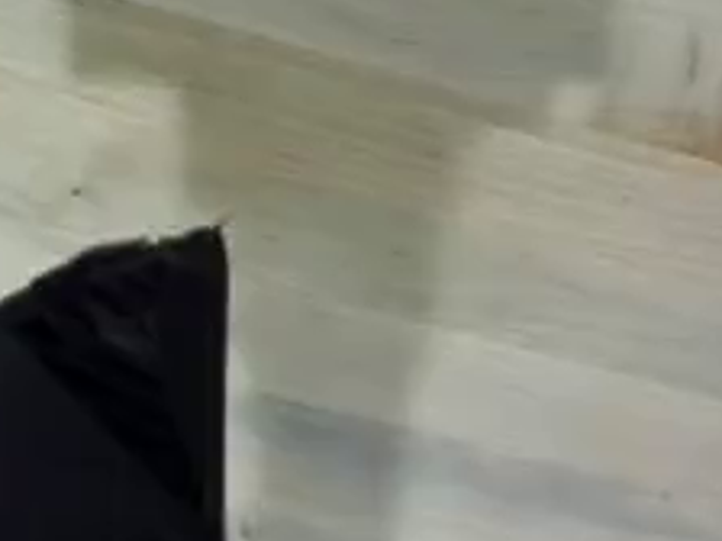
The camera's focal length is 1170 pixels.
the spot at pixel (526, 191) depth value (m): 0.45
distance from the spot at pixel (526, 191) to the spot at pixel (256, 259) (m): 0.11
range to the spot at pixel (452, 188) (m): 0.45
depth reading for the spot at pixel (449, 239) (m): 0.46
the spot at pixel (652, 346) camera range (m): 0.48
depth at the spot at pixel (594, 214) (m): 0.46
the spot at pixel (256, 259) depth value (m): 0.45
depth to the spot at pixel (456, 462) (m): 0.49
